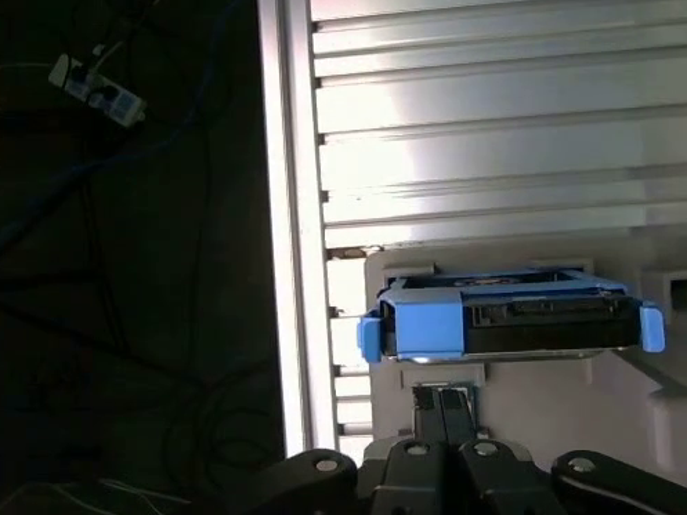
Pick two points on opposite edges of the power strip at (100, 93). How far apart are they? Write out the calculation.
Physical size ≈ 24.6 cm
Endpoints: (54, 66), (142, 119)
Size in the image = √((142 − 54)² + (119 − 66)²) = 103 px
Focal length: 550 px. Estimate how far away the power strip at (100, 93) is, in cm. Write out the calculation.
Distance = focal length × physical size ÷ size in the image = 550 × 24.6 ÷ 103 = 131.4 cm
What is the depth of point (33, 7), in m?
1.274
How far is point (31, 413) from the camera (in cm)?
124.4
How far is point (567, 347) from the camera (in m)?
0.210
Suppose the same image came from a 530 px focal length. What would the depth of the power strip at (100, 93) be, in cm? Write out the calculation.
Distance = focal length × physical size ÷ size in the image = 530 × 24.6 ÷ 103 = 126.6 cm
